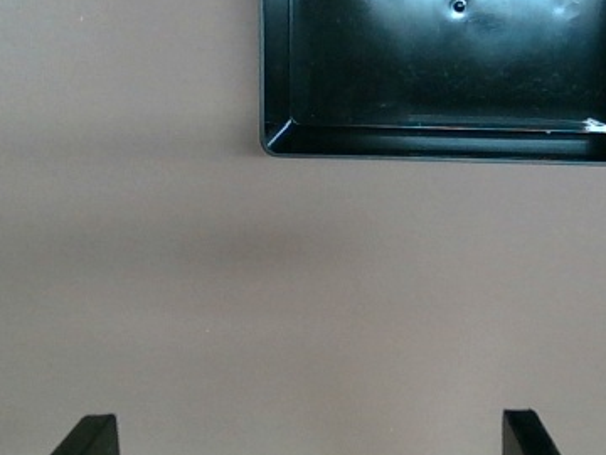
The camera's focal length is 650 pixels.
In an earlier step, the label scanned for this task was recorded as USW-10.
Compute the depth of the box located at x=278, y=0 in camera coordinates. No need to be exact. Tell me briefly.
The camera sees the box located at x=278, y=0 at a depth of 54cm.

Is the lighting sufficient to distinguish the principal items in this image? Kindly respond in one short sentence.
Yes, the lighting is sufficient to distinguish the principal items.

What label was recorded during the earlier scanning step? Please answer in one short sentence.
The recorded label was USW-10.

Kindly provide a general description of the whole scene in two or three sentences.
The photo shows a plain, greyish-beige surface viewed from a gripper-mounted camera. A glossy black tray with a raised rim is partly visible at the upper right, and the dark tips of the gripper appear along the bottom edge. The remainder of the surface is largely empty.

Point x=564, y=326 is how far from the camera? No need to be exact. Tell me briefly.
The range from the camera to point x=564, y=326 is 63cm.

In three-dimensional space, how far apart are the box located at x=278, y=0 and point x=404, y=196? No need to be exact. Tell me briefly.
The 3D distance between the box located at x=278, y=0 and point x=404, y=196 comes to 21cm.

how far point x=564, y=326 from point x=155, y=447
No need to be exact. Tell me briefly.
The distance separating point x=564, y=326 and point x=155, y=447 is roughly 45cm.

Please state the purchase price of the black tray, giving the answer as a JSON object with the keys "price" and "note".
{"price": null, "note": "The purchase price cannot be determined from the photo."}

